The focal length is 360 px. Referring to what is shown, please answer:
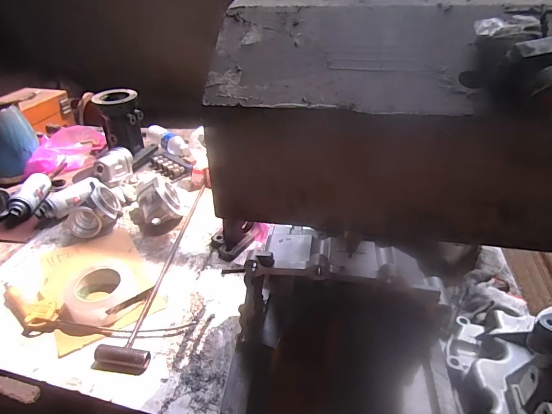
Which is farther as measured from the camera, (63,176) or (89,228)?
(63,176)

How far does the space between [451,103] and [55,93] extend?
136.5 cm

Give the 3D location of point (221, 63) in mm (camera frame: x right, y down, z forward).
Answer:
(-42, -109, 270)

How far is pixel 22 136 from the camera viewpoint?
100.3 centimetres

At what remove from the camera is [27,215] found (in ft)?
2.807

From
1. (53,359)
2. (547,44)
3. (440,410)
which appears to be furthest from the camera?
(53,359)

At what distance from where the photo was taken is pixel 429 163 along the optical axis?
10.19 inches

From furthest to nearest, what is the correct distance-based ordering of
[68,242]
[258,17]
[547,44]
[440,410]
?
[68,242] > [440,410] > [258,17] > [547,44]

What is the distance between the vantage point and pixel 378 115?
0.799 feet

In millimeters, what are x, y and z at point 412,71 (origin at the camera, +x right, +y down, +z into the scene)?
(92, -93, 255)

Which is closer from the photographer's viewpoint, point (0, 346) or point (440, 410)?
point (440, 410)

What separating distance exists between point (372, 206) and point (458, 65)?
0.374 ft

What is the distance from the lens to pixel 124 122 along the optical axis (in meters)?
1.044

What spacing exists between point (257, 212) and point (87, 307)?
46.8 cm

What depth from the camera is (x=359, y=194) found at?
290mm

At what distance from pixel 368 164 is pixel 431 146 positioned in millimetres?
42

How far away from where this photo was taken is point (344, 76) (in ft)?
0.844

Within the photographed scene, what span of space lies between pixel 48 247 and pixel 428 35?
83.7cm

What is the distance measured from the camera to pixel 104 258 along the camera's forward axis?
0.738 metres

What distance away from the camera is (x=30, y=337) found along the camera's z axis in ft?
1.937

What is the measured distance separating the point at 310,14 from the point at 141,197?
68.1 cm

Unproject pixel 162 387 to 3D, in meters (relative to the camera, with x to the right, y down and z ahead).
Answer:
(-0.171, 0.268, 0.538)

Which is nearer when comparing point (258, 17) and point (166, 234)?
point (258, 17)
